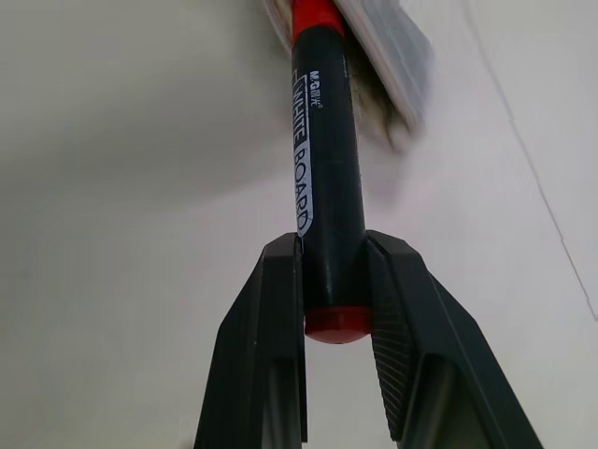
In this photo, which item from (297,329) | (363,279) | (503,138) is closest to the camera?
(297,329)

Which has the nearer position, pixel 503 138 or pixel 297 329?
pixel 297 329

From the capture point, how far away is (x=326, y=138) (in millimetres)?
101

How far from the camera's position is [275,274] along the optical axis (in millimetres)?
74

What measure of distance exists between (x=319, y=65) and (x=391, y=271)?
0.229 ft

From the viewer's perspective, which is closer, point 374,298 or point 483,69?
point 374,298

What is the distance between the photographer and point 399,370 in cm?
6.5

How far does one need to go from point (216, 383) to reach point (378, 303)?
3.7 cm

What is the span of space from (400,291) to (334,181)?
0.038m

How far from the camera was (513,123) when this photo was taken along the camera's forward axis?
10.88 inches

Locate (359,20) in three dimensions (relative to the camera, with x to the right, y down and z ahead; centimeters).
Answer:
(2.2, -6.9, 12.3)

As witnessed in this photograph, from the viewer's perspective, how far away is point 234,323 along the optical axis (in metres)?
0.067

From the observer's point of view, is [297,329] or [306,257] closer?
[297,329]

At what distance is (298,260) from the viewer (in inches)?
3.19

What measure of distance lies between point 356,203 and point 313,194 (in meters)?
0.011

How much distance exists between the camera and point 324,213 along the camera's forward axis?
0.093 meters

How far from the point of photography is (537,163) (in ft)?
0.923

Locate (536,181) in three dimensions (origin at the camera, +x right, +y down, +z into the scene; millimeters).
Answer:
(184, -32, 277)

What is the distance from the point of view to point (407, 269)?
0.239 feet

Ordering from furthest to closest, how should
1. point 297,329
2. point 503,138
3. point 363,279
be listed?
1. point 503,138
2. point 363,279
3. point 297,329

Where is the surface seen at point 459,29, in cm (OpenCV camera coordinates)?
(12.1, -14.3, 26.7)

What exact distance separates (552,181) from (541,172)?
0.014 m

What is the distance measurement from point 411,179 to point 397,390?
0.541 ft
